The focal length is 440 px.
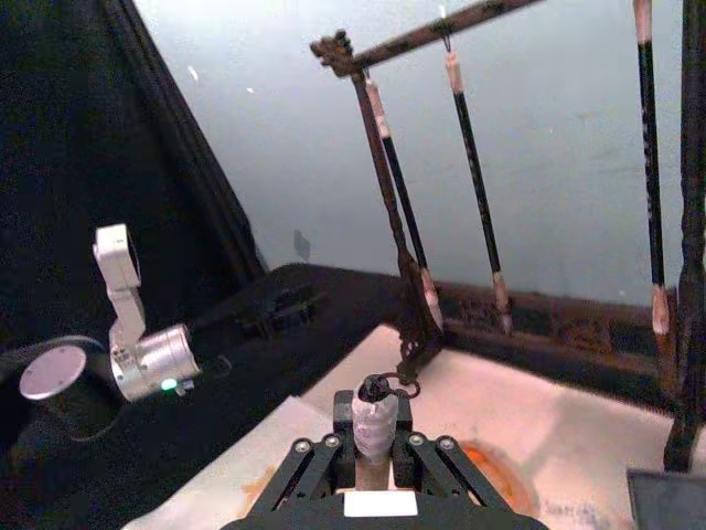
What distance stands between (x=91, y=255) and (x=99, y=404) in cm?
56.5

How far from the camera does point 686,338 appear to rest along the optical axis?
0.293 m

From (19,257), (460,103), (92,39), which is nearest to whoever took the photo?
(460,103)

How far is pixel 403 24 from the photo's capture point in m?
0.521

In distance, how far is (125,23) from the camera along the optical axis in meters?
0.902

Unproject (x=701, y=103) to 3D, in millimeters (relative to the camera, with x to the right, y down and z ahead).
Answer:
(195, -90, 239)

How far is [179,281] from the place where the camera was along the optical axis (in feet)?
3.275

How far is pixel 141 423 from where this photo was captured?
619 mm

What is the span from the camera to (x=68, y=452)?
0.618 m

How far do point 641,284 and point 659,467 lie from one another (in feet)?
0.741

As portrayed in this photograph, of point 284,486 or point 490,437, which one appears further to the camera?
point 490,437

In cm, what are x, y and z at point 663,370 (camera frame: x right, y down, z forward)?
(23.0, 7.7, 31.6)

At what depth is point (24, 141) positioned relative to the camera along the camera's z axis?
804 millimetres

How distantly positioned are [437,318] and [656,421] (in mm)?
207

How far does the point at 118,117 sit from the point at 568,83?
2.830 feet

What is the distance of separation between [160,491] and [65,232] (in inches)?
23.72

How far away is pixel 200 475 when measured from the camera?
0.476 m

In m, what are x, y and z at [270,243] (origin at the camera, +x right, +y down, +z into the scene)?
(-0.192, -0.053, 1.053)

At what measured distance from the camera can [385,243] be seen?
756mm

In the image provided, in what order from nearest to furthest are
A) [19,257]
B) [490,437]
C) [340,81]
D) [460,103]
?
[460,103]
[490,437]
[340,81]
[19,257]

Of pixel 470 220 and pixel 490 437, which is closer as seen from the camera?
pixel 490 437

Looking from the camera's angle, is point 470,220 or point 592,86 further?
point 470,220
